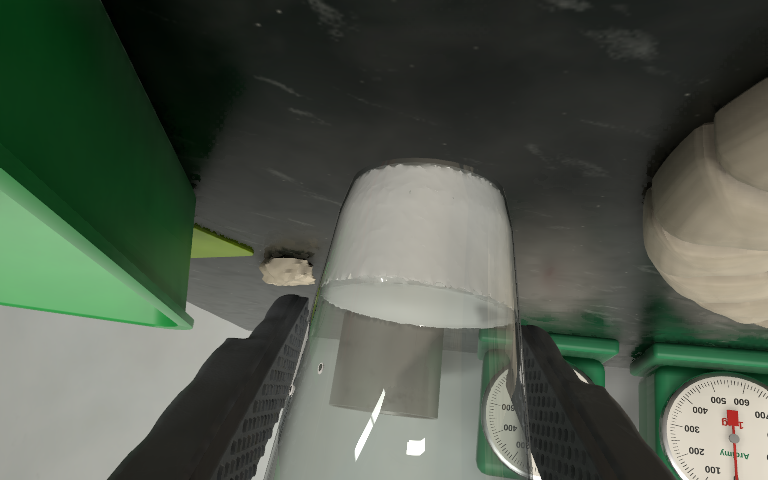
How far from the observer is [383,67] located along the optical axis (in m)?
0.191

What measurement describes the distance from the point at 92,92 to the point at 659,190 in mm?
203

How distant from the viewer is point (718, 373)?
1.767 ft

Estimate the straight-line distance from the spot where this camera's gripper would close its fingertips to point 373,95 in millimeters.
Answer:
90

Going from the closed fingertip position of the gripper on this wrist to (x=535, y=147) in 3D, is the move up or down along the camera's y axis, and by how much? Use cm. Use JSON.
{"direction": "up", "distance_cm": 7.3}

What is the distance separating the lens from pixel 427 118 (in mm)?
218

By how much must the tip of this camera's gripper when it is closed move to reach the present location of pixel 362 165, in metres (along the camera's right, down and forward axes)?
(-0.019, -0.071, 0.059)

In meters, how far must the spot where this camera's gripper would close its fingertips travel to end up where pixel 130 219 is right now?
0.109

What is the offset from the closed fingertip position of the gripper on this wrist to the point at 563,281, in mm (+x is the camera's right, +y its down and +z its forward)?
(116, -7, 194)

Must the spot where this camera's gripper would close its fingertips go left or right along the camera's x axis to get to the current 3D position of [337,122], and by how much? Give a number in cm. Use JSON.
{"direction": "left", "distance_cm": 2.7}

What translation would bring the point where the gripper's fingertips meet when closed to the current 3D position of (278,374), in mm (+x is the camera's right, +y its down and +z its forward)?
(-37, 0, -51)

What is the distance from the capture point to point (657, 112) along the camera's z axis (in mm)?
196

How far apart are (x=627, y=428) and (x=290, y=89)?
0.155 metres

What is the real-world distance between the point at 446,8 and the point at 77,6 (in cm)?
10.0

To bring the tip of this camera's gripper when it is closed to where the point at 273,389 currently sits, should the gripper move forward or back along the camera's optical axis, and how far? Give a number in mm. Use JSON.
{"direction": "back", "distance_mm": 57}

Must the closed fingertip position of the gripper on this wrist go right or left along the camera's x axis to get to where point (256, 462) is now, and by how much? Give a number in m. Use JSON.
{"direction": "left", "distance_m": 0.040}

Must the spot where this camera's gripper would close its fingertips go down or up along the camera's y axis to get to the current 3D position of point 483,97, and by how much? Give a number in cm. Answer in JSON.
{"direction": "up", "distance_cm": 8.6}

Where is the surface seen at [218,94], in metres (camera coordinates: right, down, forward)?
(-0.064, -0.056, 0.221)

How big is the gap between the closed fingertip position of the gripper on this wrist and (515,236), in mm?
144

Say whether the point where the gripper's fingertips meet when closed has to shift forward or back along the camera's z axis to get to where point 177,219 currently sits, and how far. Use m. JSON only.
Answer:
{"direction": "forward", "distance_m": 0.071}
